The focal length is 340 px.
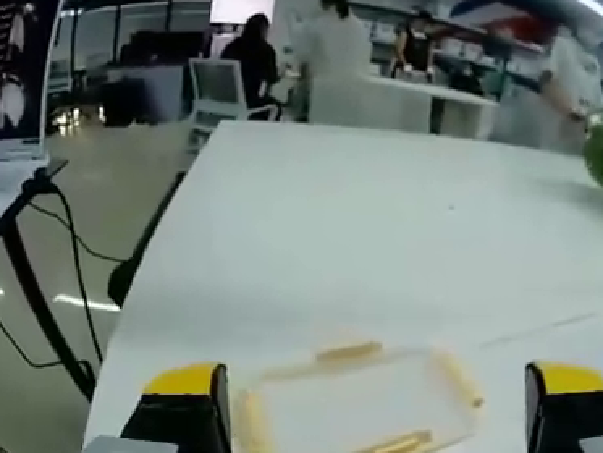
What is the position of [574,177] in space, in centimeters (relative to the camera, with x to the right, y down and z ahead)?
(91.8, -16.0, 88.9)

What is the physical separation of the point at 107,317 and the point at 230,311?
53.80 inches

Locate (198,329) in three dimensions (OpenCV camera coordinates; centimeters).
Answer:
(-10.7, 10.2, 32.5)

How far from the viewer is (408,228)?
1.708 ft

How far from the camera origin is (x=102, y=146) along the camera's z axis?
10.715 feet

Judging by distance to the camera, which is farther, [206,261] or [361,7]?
[361,7]

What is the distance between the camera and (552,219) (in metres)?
0.583

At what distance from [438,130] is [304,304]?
3463 mm

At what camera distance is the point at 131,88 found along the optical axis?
3469 millimetres

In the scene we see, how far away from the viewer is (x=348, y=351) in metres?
0.281

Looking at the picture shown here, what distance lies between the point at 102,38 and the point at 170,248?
16.832 feet

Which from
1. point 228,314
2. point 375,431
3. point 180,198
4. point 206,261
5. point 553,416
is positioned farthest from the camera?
point 180,198

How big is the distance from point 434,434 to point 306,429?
0.102 meters

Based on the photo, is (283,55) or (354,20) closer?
(354,20)

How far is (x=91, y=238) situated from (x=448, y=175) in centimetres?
205.7

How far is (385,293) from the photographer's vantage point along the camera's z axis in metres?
0.386

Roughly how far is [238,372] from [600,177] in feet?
3.165

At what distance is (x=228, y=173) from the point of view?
26.58 inches

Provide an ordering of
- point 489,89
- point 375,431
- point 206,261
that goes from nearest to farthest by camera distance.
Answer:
point 375,431 < point 206,261 < point 489,89

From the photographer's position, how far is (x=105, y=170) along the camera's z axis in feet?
9.021

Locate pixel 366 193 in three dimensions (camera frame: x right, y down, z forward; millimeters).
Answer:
(120, -62, 631)

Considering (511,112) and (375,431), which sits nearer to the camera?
(375,431)

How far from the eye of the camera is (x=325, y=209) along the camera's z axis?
56.3cm
